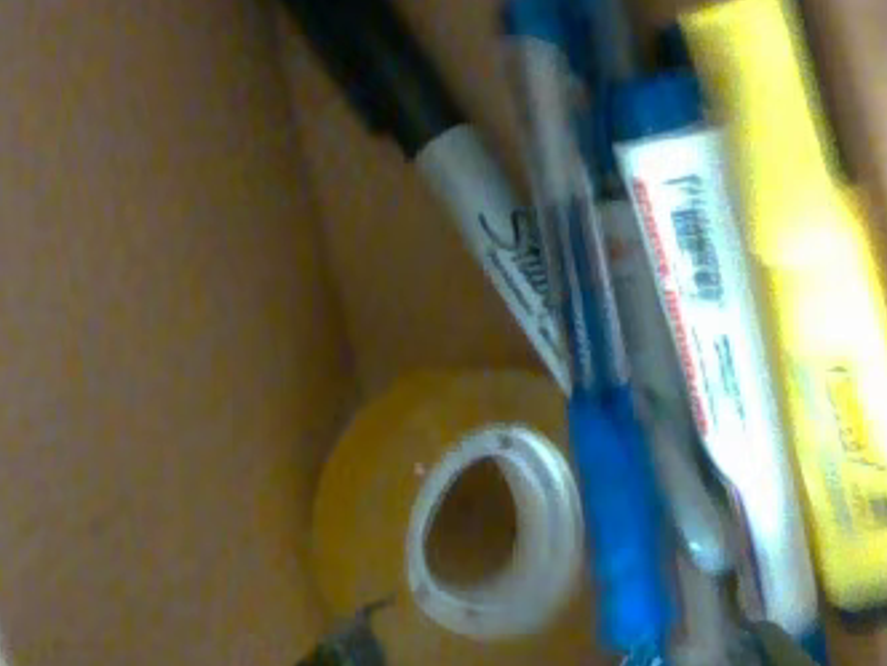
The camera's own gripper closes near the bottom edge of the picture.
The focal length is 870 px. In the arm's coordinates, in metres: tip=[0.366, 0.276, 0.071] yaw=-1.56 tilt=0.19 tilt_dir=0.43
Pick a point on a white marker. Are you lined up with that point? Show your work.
White marker: pixel (703, 322)
Spot straight below the gripper: (585, 476)
Error right in the image ≈ 0.018 m
Error up in the image ≈ 0.026 m
Image right, in the arm's axes = (cos(yaw), sin(yaw)) = (cos(-1.56), sin(-1.56)) = (0.011, -1.000)
Image up, in the arm's axes = (-sin(yaw), cos(yaw)) = (1.000, 0.011)
Move = error right × image right + error up × image up = 0.018 × (0.011, -1.000) + 0.026 × (1.000, 0.011) = (0.026, -0.018) m
New position = tip + move = (0.366, 0.276) + (0.026, -0.018) = (0.392, 0.258) m
Length of the move = √(0.026² + (-0.018)²) = 0.032 m
Lined up (within 0.02 m)? 0.032 ≥ 0.02, so no
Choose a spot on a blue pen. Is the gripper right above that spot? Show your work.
Blue pen: pixel (610, 453)
Spot straight below the gripper: (585, 476)
Error right in the image ≈ 0.004 m
Error up in the image ≈ 0.004 m
Image right, in the arm's axes = (cos(yaw), sin(yaw)) = (cos(-1.56), sin(-1.56)) = (0.011, -1.000)
Image up, in the arm's axes = (-sin(yaw), cos(yaw)) = (1.000, 0.011)
Move = error right × image right + error up × image up = 0.004 × (0.011, -1.000) + 0.004 × (1.000, 0.011) = (0.004, -0.004) m
New position = tip + move = (0.366, 0.276) + (0.004, -0.004) = (0.370, 0.272) m
Length of the move = √(0.004² + (-0.004)²) = 0.006 m
Lined up (within 0.02 m)? 0.006 < 0.02, so yes
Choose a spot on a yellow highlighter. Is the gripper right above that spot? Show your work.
Yellow highlighter: pixel (837, 373)
Spot straight below the gripper: (585, 476)
Error right in the image ≈ 0.043 m
Error up in the image ≈ 0.015 m
Image right, in the arm's axes = (cos(yaw), sin(yaw)) = (cos(-1.56), sin(-1.56)) = (0.011, -1.000)
Image up, in the arm's axes = (-sin(yaw), cos(yaw)) = (1.000, 0.011)
Move = error right × image right + error up × image up = 0.043 × (0.011, -1.000) + 0.015 × (1.000, 0.011) = (0.015, -0.043) m
New position = tip + move = (0.366, 0.276) + (0.015, -0.043) = (0.381, 0.233) m
Length of the move = √(0.015² + (-0.043)²) = 0.046 m
Lined up (within 0.02 m)? 0.046 ≥ 0.02, so no
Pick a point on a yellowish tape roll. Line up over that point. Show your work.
Yellowish tape roll: pixel (450, 530)
Spot straight below the gripper: (585, 476)
Error right in the image ≈ -0.023 m
Error up in the image ≈ -0.012 m
Image right, in the arm's axes = (cos(yaw), sin(yaw)) = (cos(-1.56), sin(-1.56)) = (0.011, -1.000)
Image up, in the arm's axes = (-sin(yaw), cos(yaw)) = (1.000, 0.011)
Move = error right × image right + error up × image up = -0.023 × (0.011, -1.000) + (-0.012) × (1.000, 0.011) = (-0.012, 0.023) m
New position = tip + move = (0.366, 0.276) + (-0.012, 0.023) = (0.354, 0.299) m
Length of the move = √((-0.012)² + 0.023²) = 0.026 m
Lined up already (within 0.02 m)? 0.026 ≥ 0.02, so no
